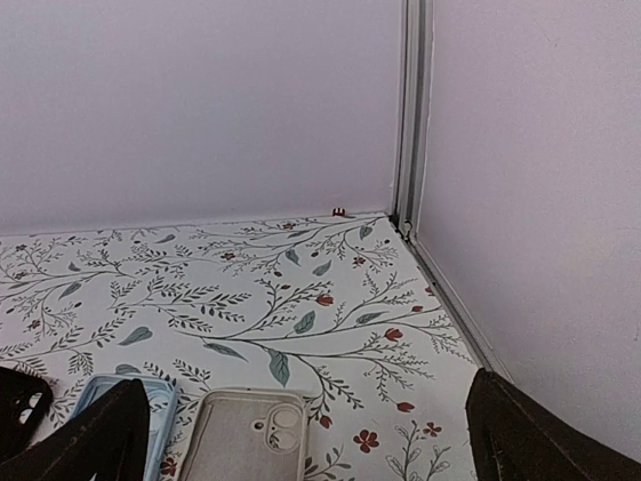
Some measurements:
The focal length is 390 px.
the phone case seen at (250, 432) height off gripper centerline, wrist view: 14 centimetres down
Euclidean distance to the blue case seen at (159, 390) from fingertips: 21 centimetres
TCP to the floral cloth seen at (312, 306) along tool axis: 21 centimetres
remaining stroke from fingertips to the phone case seen at (250, 432): 8 centimetres
